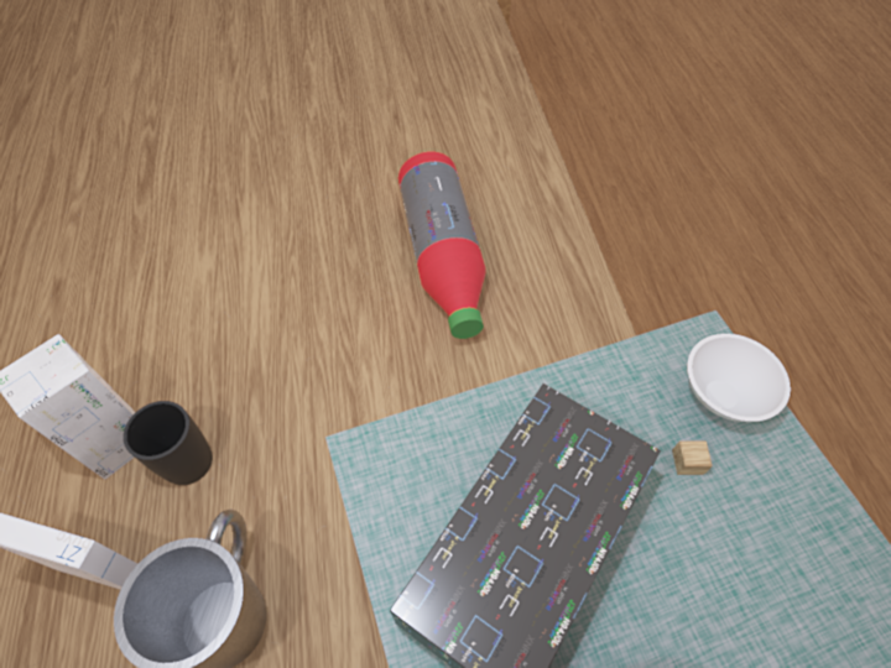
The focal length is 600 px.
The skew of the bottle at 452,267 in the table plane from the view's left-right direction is 79 deg.
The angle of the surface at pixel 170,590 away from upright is 5 deg.
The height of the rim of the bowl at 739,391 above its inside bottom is 3.5 centimeters.
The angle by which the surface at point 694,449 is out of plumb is 90 deg.
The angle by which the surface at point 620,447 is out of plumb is 90 deg.
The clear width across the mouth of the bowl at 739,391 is 7.6 centimeters.
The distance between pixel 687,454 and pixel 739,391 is 9.6 centimeters.
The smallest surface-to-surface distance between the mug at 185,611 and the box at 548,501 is 8.8 centimeters.
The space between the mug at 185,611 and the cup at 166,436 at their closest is 6.0 centimeters.
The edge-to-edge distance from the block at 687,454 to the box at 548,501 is 3.3 centimeters.
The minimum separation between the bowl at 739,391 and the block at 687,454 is 2.4 centimeters.
